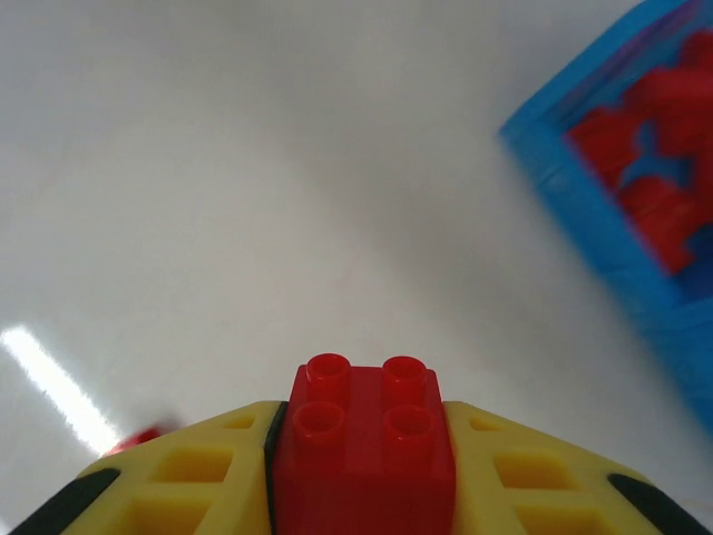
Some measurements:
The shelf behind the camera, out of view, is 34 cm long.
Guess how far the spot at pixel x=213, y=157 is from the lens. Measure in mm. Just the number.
288
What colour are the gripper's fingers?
The gripper's fingers are yellow.
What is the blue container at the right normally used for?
Holding or storing small items
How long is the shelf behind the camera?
34 cm
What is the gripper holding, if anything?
A red toy brick with studs
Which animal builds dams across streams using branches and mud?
The beaver
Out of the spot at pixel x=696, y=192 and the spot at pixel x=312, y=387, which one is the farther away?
spot at pixel x=696, y=192
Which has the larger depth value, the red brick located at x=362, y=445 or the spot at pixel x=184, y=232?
spot at pixel x=184, y=232
